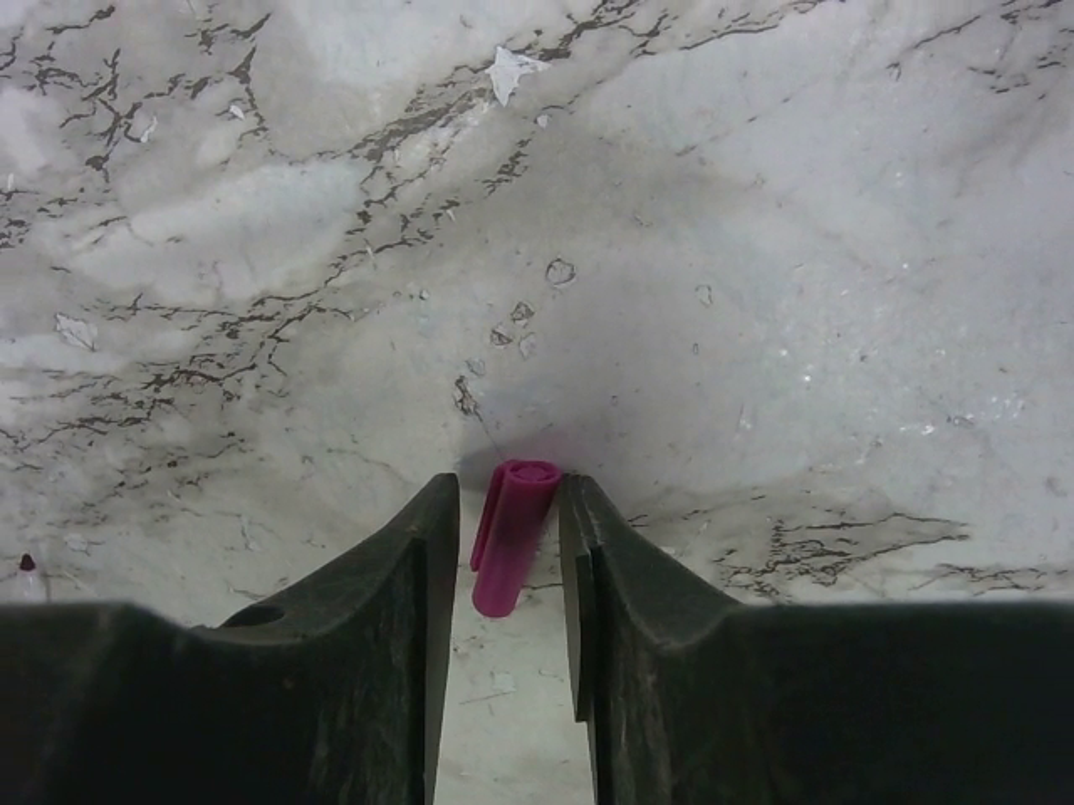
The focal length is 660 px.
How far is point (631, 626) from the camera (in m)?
0.07
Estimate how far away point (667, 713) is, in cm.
5.2
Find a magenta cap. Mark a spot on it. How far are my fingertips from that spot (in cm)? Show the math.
Where the fingertips would meet: at (509, 486), depth ≈ 14.9 cm
Magenta cap: at (521, 498), depth ≈ 14.3 cm
Ahead = object depth − fingertip depth = 14.3 − 14.9 = -0.6 cm
Right of the fingertips ≈ 0.3 cm
Down from the fingertips ≈ 0.2 cm
Total distance = √(ahead² + right² + down²) = √((-0.6)² + 0.3² + 0.2²) = 0.7 cm
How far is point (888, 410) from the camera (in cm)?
13.1
